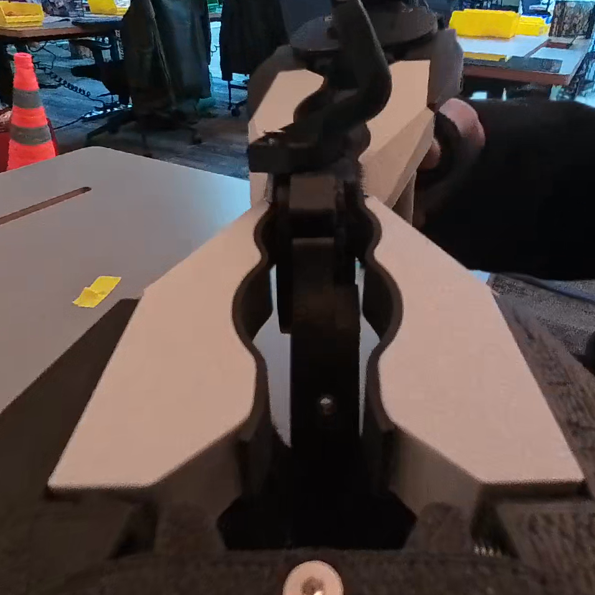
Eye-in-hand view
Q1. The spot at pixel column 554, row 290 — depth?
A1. 1.805 m

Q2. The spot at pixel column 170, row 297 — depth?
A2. 0.096 m

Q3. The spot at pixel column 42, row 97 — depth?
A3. 4.218 m

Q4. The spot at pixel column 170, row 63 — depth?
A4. 2.680 m

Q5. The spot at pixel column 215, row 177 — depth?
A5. 0.808 m

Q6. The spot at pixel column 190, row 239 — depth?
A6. 0.634 m

